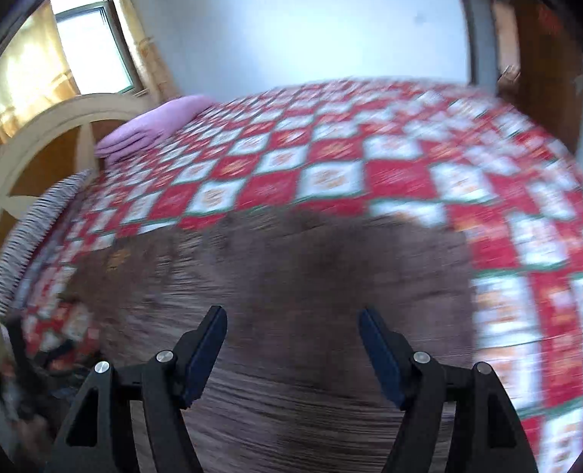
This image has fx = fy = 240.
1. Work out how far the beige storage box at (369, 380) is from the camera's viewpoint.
not in view
